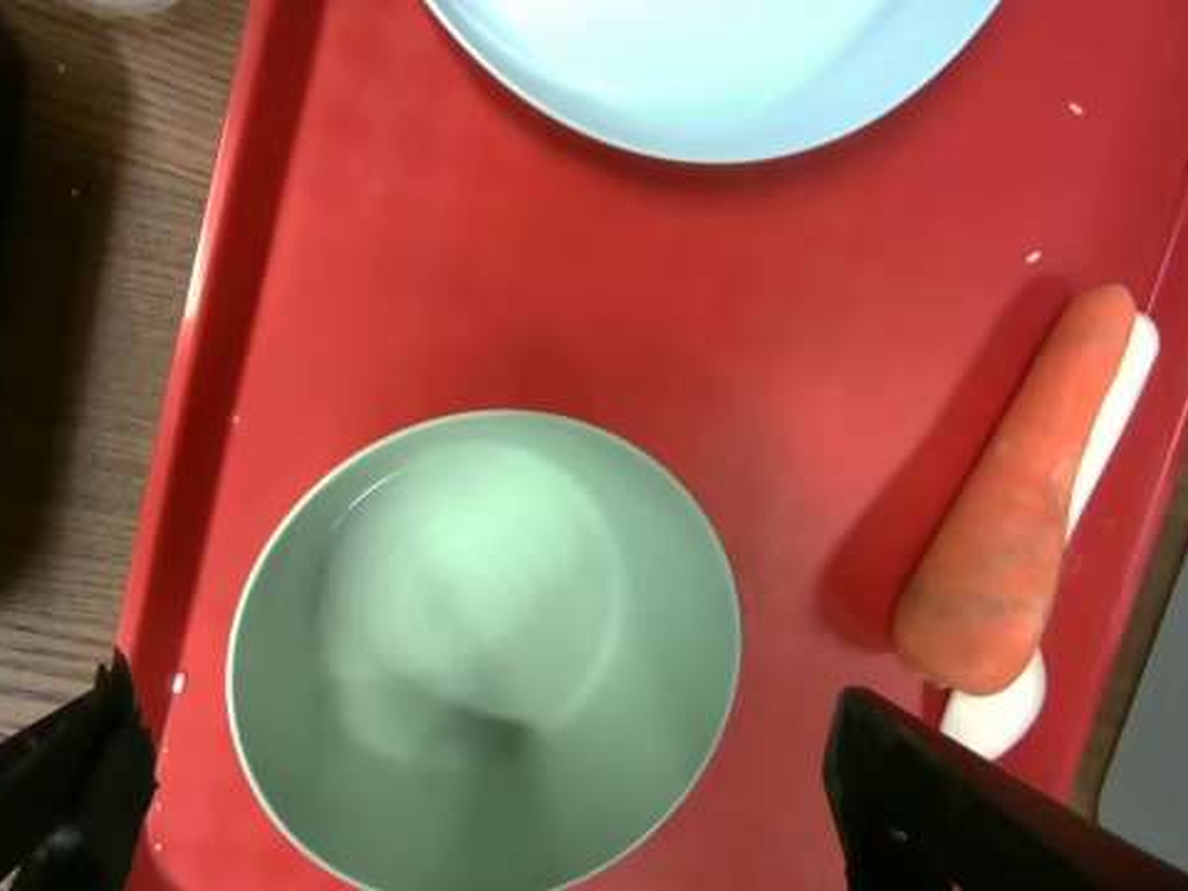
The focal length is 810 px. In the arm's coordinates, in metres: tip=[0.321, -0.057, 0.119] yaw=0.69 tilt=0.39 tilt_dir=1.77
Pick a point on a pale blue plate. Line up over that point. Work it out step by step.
Pale blue plate: pixel (704, 82)
Where the gripper would land: (397, 518)
Error right in the image: about 0.082 m
Error up in the image: about 0.119 m
Image right, in the arm's axes = (cos(yaw), sin(yaw)) = (cos(0.69), sin(0.69)) = (0.771, 0.637)
Image up, in the arm's axes = (-sin(yaw), cos(yaw)) = (-0.637, 0.771)
Move = error right * image right + error up * image up = 0.082 * (0.771, 0.637) + 0.119 * (-0.637, 0.771) = (-0.013, 0.144) m
New position = tip + move = (0.321, -0.057) + (-0.013, 0.144) = (0.308, 0.087) m
Distance to move = sqrt((-0.013)^2 + 0.144^2) = 0.145 m
Lined up already (within 0.02 m)? 0.145 >= 0.02, so no
